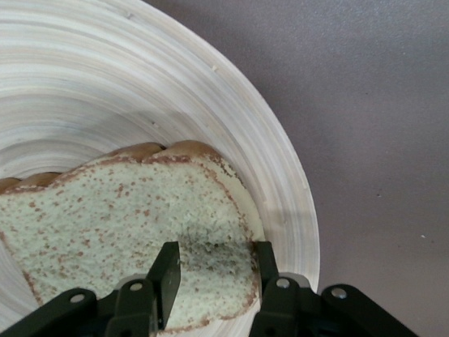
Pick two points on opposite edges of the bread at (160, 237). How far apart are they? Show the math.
Real size ≈ 13.0 cm
Endpoints: (24, 272), (257, 213)
Size in pixels = sqrt((257 - 24)^2 + (272 - 213)^2) = 240 px
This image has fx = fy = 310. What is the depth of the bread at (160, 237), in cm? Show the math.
Depth = focal length * real size / size in pixels = 310 * 13.0 / 240 = 16.8 cm
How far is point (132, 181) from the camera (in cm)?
15.7
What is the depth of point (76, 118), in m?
0.170
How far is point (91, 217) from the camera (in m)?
0.161
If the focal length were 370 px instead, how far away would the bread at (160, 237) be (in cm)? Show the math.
Depth = focal length * real size / size in pixels = 370 * 13.0 / 240 = 20.0 cm
